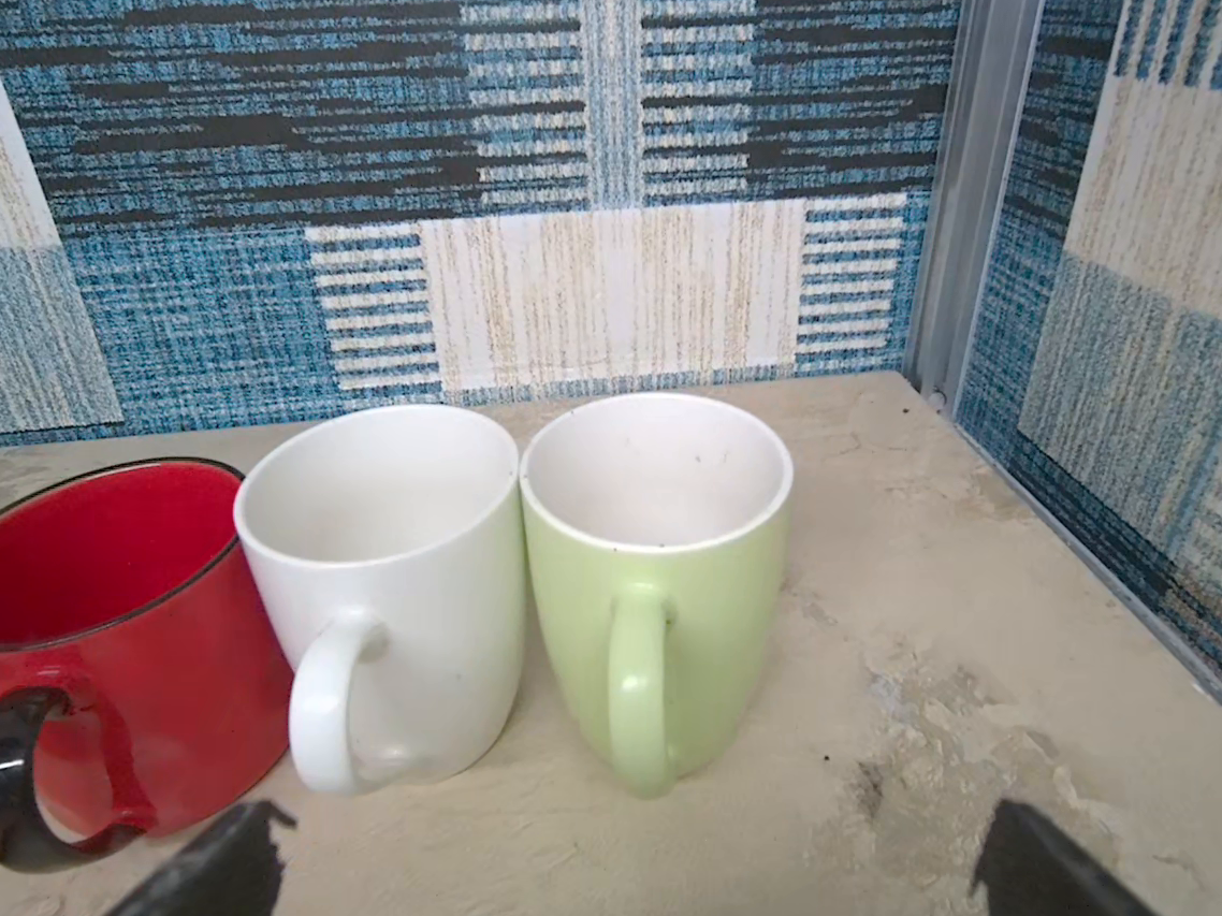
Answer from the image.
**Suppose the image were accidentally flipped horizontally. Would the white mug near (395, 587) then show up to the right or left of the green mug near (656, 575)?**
Right

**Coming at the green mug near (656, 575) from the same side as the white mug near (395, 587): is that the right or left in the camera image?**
Left

